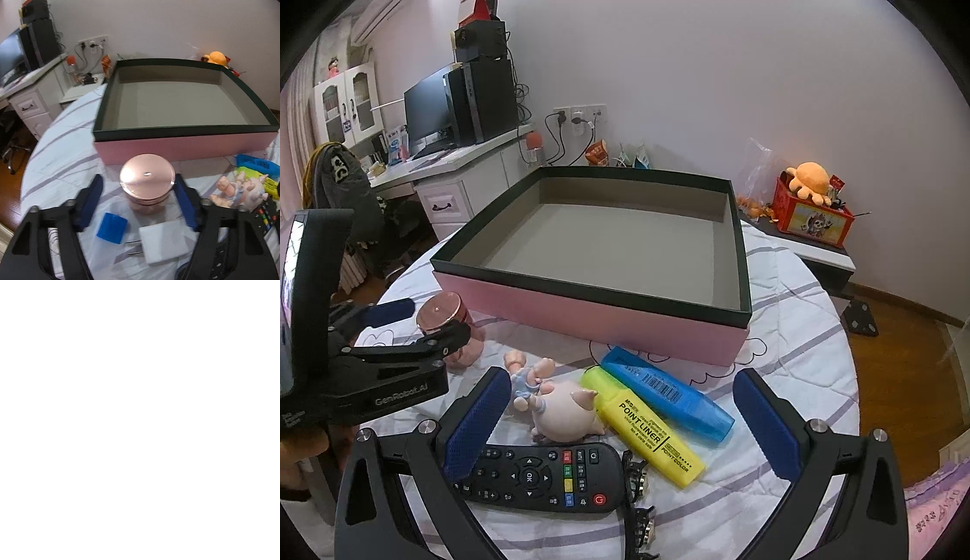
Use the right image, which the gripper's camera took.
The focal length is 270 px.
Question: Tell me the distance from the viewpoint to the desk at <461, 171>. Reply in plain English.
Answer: It's roughly 29.1 inches from the lens.

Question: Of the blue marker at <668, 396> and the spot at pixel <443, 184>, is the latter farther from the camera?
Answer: Yep

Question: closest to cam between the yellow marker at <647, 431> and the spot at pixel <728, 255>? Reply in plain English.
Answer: That's the yellow marker at <647, 431>.

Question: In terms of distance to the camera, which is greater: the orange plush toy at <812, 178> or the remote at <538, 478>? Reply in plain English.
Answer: The orange plush toy, it's more distant.

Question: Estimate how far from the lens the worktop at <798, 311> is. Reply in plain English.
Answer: Maybe 8.6 inches.

